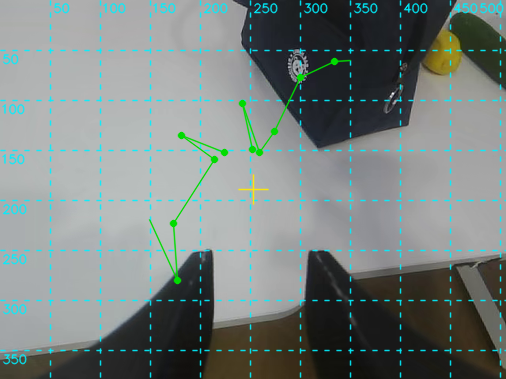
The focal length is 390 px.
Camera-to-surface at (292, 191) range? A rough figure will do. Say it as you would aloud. Thirty-five centimetres.
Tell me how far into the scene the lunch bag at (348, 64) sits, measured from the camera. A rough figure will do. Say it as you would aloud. Thirty-two centimetres.
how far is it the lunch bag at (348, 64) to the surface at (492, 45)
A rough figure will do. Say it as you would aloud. Twenty-seven centimetres.
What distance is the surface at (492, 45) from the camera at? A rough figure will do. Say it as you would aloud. Forty-seven centimetres.
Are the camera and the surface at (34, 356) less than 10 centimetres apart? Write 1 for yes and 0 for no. 0
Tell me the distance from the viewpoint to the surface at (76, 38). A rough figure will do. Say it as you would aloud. Forty-three centimetres.
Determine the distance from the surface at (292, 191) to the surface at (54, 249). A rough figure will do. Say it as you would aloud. Nineteen centimetres.
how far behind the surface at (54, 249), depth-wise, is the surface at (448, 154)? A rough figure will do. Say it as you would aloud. Eleven centimetres.
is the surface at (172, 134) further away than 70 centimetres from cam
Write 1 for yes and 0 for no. 0
